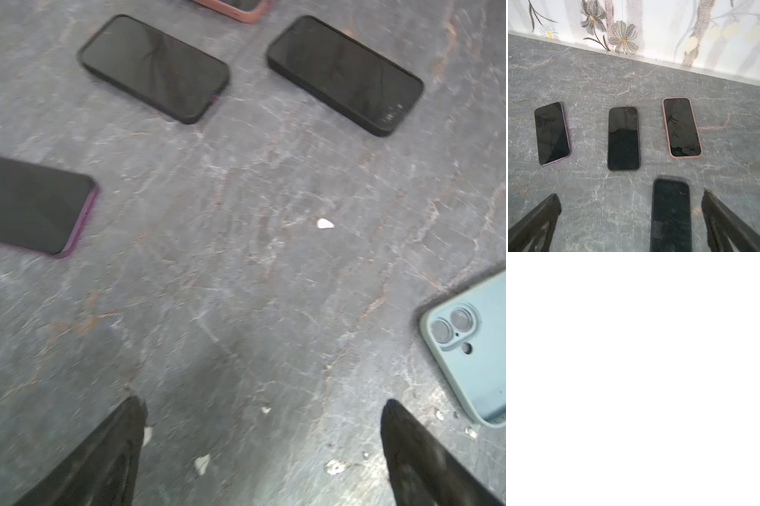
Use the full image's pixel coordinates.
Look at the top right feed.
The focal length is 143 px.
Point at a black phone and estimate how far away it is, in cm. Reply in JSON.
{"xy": [670, 213], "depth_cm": 27.5}
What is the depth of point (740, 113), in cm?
37.4
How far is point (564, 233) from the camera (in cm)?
27.1
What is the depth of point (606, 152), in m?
0.336
